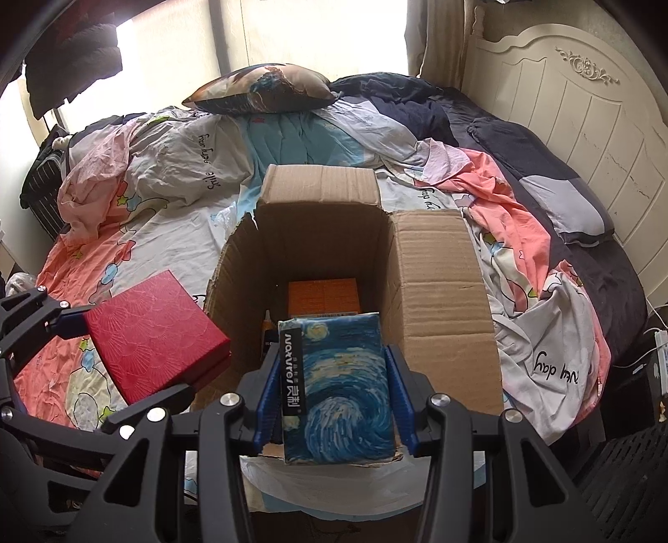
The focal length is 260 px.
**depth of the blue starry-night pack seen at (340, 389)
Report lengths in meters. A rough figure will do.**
0.10 meters.

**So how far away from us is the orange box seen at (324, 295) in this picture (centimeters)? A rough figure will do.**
36 centimeters.

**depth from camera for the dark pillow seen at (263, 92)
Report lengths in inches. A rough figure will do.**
19 inches.

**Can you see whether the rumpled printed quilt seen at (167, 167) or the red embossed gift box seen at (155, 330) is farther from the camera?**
The rumpled printed quilt.

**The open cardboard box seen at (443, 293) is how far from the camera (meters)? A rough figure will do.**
0.20 meters.

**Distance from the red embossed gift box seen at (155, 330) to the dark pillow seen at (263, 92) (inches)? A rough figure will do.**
25 inches.

